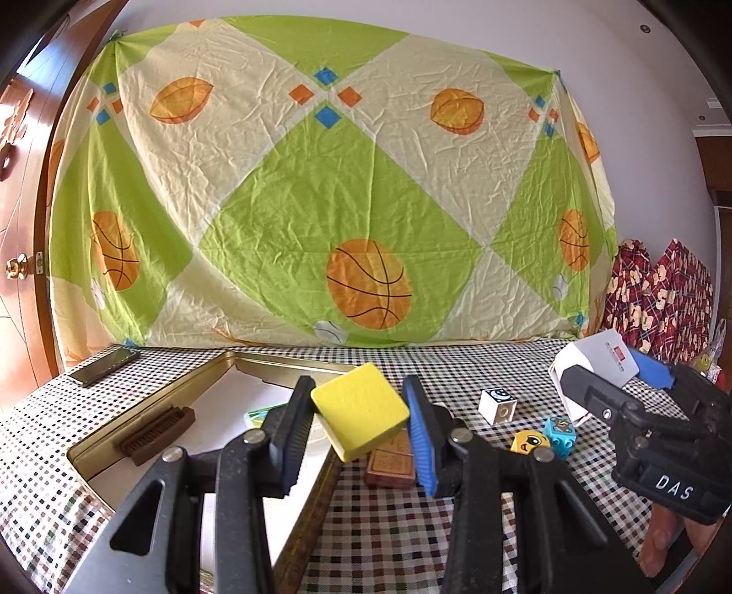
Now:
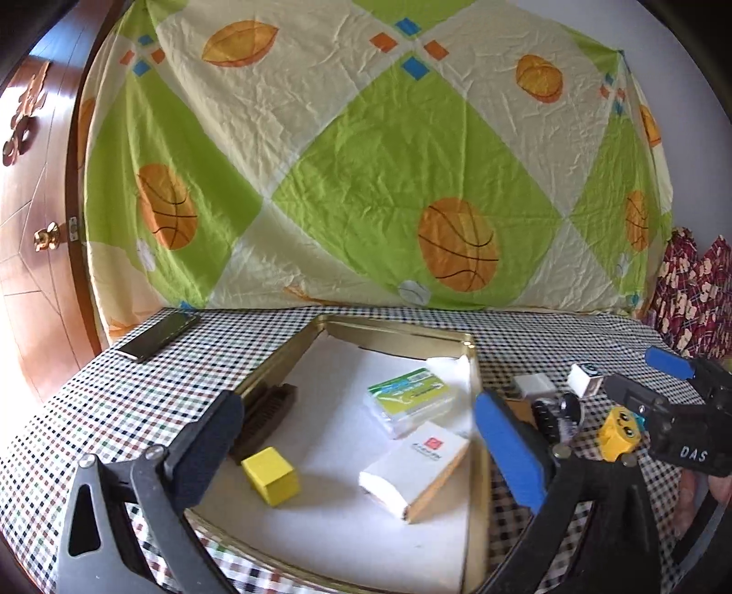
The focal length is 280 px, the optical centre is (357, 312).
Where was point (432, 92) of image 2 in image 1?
[341, 138]
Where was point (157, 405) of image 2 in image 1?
[91, 419]
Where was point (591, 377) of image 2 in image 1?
[500, 403]
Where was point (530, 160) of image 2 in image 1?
[442, 194]
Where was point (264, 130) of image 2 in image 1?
[193, 184]
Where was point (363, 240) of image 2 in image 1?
[276, 283]
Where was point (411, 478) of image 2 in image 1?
hidden
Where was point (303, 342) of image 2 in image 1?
[210, 373]
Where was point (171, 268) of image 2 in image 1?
[117, 308]
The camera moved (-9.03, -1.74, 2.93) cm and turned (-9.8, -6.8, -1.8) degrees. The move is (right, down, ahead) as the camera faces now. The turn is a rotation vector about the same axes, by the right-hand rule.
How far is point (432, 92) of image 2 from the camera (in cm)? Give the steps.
Match in image 1: (341, 138)
Lens distortion: too large to triangulate
Estimated depth ≈ 33.4 cm
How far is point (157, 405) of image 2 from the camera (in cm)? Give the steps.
Match in image 1: (91, 419)
Lens distortion: too large to triangulate
Estimated depth ≈ 23.6 cm
